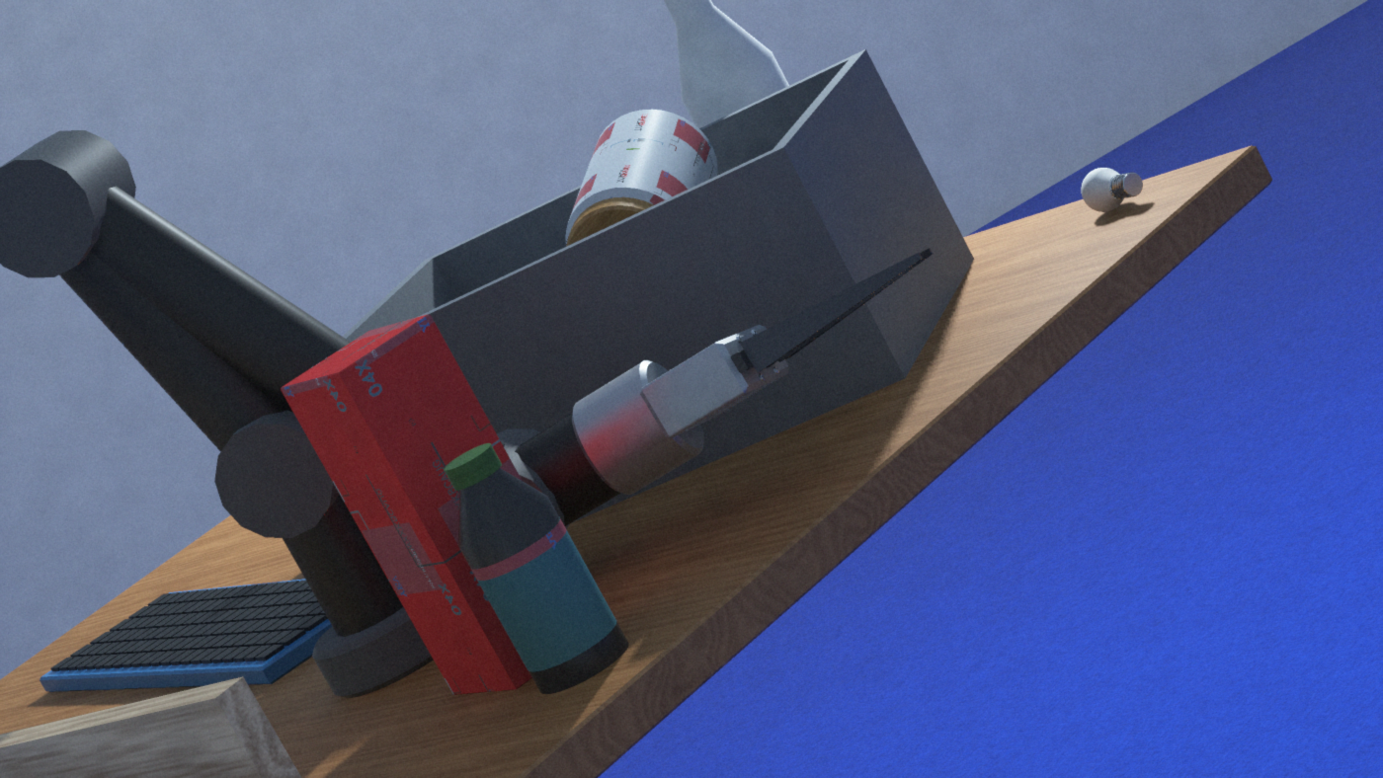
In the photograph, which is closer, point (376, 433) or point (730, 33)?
point (376, 433)

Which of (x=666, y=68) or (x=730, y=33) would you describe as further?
(x=666, y=68)

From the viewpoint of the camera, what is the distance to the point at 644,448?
2.04 meters

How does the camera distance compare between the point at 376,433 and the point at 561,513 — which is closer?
the point at 376,433

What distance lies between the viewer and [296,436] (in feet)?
6.74

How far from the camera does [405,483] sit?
6.232 feet

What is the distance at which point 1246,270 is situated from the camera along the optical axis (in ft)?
15.71

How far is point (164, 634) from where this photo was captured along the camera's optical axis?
2.51 m

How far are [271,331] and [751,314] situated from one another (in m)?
0.32

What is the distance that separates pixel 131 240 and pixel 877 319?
477 mm

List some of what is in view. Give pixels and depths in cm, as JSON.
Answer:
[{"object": "box", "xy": [403, 489], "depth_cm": 189.8}, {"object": "bulb", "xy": [1109, 189], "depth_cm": 229.5}]

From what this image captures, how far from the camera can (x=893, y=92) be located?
595.4cm

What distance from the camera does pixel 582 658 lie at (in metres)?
1.87

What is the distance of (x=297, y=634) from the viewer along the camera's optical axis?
227.7 cm

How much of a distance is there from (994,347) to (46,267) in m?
0.59

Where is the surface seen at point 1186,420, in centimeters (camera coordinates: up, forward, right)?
(-3.9, 423.8, 62.7)

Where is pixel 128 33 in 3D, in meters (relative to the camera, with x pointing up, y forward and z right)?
(0.596, 5.606, -0.942)

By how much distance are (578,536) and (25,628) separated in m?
3.60
